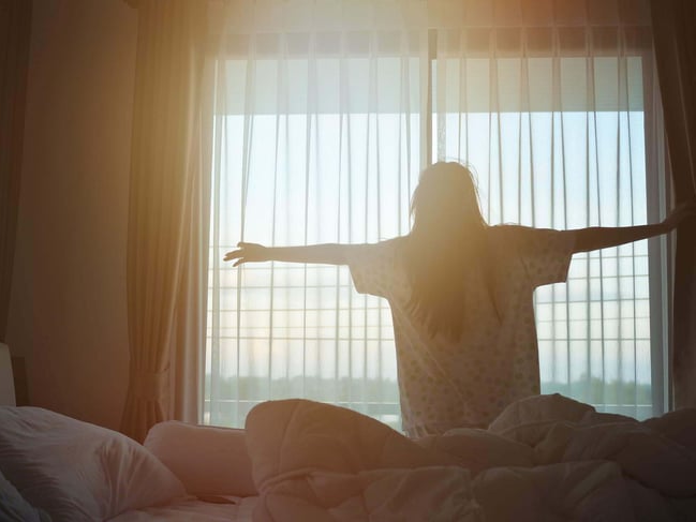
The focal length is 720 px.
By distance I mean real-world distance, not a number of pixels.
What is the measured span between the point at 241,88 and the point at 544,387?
6.55 ft

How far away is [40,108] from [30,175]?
0.33m

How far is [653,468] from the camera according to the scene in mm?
1092

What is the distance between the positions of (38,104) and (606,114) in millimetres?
2740

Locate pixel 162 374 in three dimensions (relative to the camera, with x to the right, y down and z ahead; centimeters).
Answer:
(-84, 52, 327)

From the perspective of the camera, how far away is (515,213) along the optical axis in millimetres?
3321

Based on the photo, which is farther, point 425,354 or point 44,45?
point 44,45

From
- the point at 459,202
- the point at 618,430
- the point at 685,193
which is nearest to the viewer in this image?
the point at 618,430

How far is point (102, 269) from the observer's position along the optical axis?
137 inches

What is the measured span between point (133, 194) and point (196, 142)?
1.27 feet

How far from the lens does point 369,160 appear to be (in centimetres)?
339

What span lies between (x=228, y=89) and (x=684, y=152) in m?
2.12

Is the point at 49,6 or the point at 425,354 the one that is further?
the point at 49,6

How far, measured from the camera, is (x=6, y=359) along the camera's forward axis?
3009mm

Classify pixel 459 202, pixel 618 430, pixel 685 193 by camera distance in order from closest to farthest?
pixel 618 430 → pixel 459 202 → pixel 685 193

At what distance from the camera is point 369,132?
339cm

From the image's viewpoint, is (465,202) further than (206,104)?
No

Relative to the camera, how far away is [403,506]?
1.05m

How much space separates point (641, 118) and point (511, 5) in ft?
2.67

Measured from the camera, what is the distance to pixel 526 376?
7.17 ft

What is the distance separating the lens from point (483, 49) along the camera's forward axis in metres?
3.44

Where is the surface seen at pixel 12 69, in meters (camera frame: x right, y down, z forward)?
(-1.59, -0.91, 3.42)

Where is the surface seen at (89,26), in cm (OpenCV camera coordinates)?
(-127, -116, 355)
